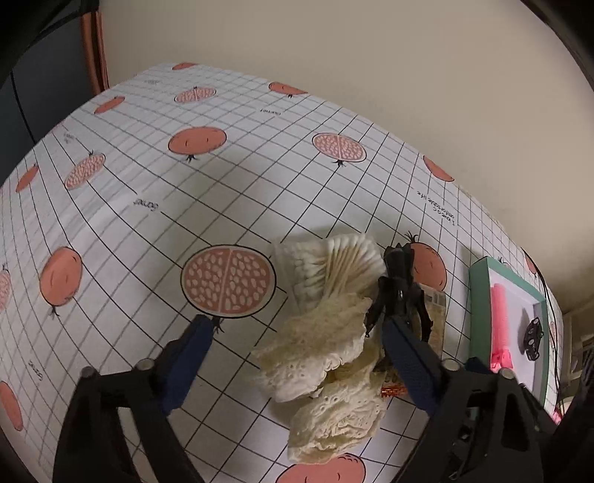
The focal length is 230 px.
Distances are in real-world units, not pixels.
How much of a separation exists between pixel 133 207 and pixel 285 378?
0.658ft

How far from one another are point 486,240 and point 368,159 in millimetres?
222

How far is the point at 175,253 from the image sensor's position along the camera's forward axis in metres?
0.168

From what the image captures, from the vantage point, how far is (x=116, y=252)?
155 mm

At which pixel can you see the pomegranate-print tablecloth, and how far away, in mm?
(208, 178), 207 mm

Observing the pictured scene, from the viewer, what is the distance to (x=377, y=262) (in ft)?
0.527

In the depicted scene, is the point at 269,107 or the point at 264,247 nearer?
the point at 264,247

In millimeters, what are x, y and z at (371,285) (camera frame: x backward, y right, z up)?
(-150, 52, -20)

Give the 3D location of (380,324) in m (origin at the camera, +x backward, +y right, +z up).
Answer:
(-0.141, 0.057, -0.046)

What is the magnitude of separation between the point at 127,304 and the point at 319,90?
436 mm

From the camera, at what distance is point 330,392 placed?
108 millimetres

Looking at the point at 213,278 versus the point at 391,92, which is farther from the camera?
the point at 391,92

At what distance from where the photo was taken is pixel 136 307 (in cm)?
14.1

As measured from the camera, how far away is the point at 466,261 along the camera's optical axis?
227mm

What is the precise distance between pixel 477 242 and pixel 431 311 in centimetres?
18.8

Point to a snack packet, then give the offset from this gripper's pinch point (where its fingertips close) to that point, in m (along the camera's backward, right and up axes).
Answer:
(436, 316), offset (-0.027, 0.116, -0.015)

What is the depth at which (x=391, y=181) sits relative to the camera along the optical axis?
0.256 metres

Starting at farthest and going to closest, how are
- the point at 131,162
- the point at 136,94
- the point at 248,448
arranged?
the point at 136,94, the point at 131,162, the point at 248,448

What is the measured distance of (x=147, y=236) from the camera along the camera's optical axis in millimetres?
168
